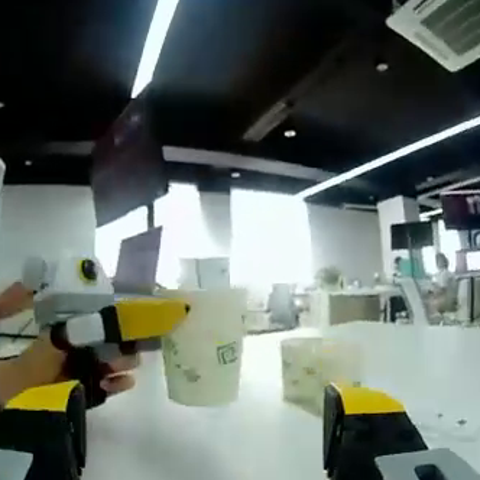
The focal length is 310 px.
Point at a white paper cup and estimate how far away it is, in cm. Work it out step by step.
Pixel: (201, 353)
Endpoints: (162, 346), (242, 346)
Size in the image = 242 − 162 = 80 px
Actual size ≈ 6.0 cm
Distance = focal length × actual size ÷ size in the image = 310 × 6.0 ÷ 80 = 23.2 cm
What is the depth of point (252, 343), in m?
0.819
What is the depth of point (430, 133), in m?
3.311
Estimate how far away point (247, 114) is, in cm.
357.4
